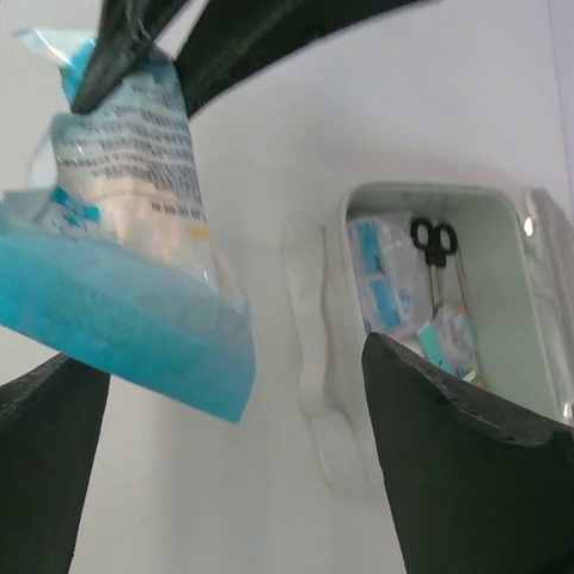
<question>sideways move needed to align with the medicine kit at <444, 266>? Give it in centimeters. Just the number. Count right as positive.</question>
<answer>20.9</answer>
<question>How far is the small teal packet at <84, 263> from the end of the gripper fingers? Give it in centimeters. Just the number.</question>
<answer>5.2</answer>
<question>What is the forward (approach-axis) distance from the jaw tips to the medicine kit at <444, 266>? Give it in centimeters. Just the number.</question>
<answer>26.4</answer>
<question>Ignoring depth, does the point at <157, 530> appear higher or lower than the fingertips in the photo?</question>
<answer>lower</answer>
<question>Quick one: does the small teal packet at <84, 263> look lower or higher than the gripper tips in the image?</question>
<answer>higher</answer>
